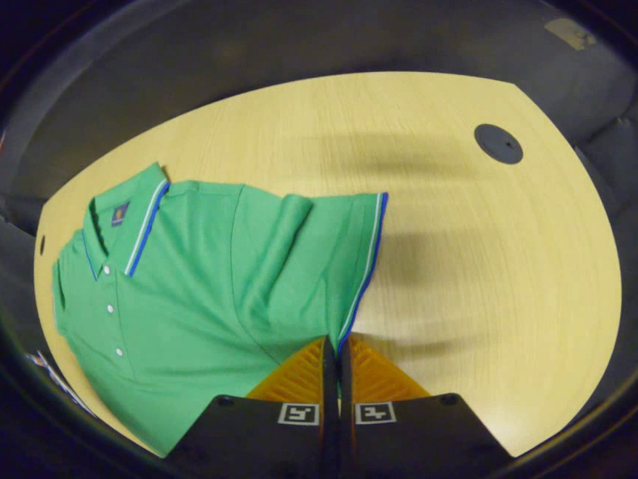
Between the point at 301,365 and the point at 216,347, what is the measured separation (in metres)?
0.076

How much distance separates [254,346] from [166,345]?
0.085 metres

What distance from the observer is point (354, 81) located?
0.694 feet

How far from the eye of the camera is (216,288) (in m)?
0.157

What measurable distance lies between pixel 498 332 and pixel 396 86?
281 mm

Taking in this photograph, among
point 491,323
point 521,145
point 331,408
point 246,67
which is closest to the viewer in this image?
point 331,408

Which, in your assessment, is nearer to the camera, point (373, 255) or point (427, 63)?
point (373, 255)

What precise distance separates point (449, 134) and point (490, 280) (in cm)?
14.7

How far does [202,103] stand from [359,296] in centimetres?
31.1

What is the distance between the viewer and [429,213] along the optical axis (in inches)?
6.04

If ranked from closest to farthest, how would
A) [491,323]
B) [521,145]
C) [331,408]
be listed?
[331,408], [491,323], [521,145]

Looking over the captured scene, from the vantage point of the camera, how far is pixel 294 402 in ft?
0.244

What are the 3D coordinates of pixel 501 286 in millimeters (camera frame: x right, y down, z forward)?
(127, 38, 129)

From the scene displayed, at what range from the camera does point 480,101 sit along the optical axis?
0.184m

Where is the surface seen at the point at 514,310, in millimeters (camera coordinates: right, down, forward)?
(139, 59, 121)

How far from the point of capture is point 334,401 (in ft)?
0.250

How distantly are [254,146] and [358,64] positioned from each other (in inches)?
6.97

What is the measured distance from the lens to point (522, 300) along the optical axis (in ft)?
0.401

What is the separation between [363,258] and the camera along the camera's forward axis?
15.1 centimetres

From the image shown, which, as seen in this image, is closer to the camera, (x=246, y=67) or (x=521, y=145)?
(x=521, y=145)

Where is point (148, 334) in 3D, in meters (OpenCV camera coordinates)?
(-0.149, 0.094, 0.152)

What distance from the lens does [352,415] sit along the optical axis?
6.2cm
